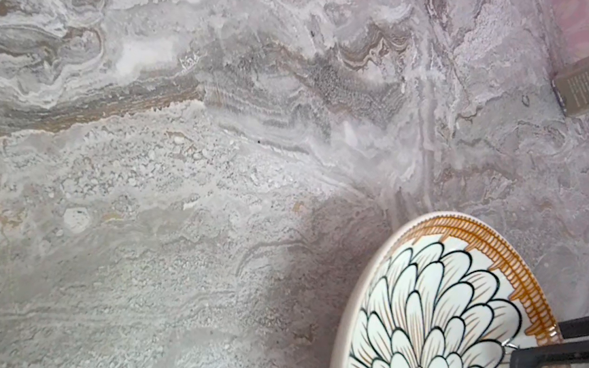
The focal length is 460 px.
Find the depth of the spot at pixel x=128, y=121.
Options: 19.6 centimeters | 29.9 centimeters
19.6 centimeters
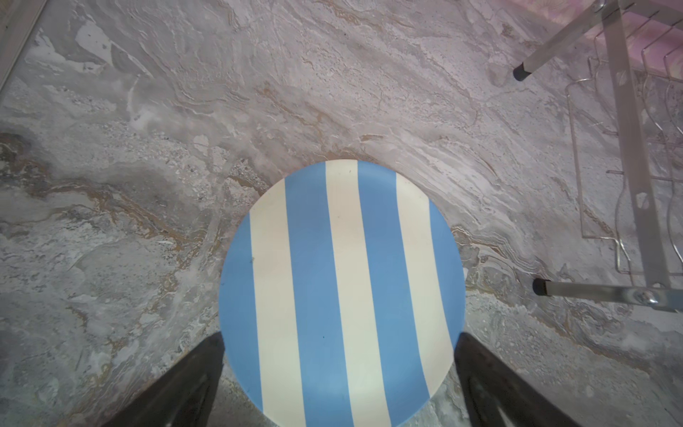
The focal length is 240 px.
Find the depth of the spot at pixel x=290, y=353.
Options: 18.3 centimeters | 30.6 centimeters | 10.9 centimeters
18.3 centimeters
